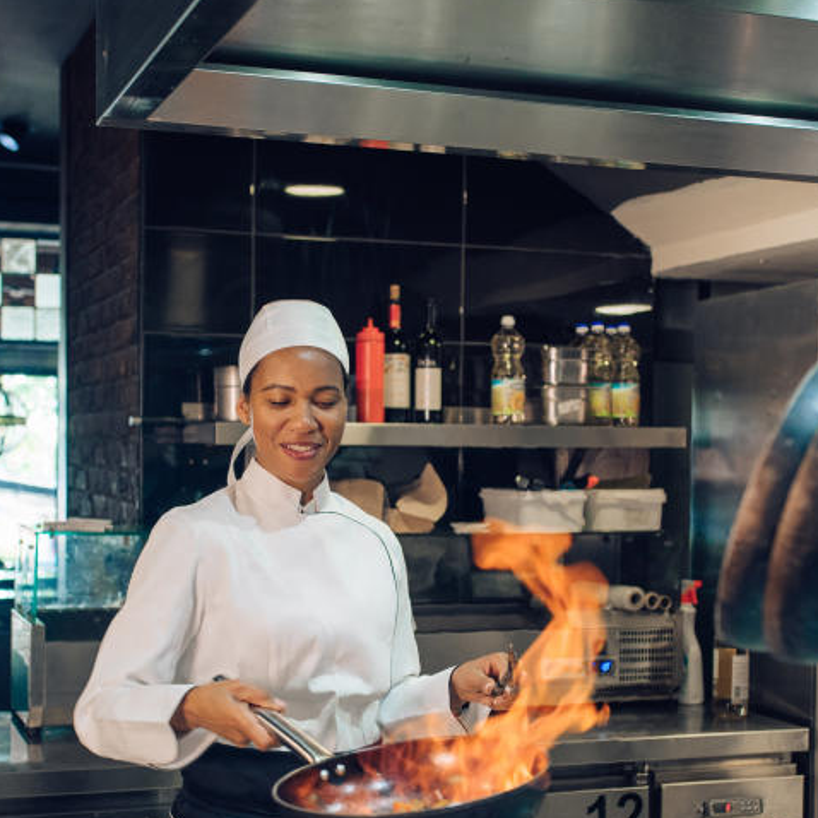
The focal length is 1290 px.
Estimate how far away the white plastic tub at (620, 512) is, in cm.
435.2
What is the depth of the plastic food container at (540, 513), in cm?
426.6
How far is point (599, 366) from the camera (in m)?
4.46
